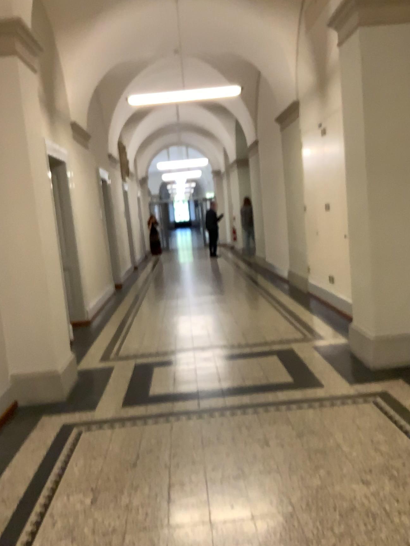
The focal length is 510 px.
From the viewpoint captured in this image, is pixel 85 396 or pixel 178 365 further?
pixel 178 365

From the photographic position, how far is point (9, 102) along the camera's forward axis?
3.99 metres

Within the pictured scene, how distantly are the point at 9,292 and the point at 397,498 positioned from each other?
3127mm

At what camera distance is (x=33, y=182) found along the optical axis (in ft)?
13.4

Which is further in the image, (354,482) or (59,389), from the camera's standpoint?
(59,389)

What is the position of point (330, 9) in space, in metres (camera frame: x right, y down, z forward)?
(1.11, -2.32, 4.54)

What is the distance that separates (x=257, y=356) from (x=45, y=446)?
2.22 meters

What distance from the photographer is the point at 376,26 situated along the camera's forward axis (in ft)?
13.4

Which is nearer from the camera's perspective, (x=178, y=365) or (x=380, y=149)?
(x=380, y=149)

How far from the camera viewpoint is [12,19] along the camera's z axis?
3.93 meters

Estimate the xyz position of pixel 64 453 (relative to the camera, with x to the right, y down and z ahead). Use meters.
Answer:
(-0.89, 1.14, 3.23)

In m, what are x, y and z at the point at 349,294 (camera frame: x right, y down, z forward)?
(1.39, 0.21, 4.94)

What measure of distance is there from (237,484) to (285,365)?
2.04 m

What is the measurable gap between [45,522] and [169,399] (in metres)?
1.63

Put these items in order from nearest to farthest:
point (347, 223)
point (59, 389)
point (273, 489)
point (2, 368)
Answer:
point (273, 489)
point (2, 368)
point (59, 389)
point (347, 223)

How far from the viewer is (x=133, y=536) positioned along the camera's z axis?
7.62 ft

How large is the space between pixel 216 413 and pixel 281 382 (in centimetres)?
78

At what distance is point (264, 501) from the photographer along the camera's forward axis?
2518 mm

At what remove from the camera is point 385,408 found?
11.5 feet

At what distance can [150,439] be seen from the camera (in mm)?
3348

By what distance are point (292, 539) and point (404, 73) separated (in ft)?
11.7

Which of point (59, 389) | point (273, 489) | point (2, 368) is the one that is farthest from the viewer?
point (59, 389)

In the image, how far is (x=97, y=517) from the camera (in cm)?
249
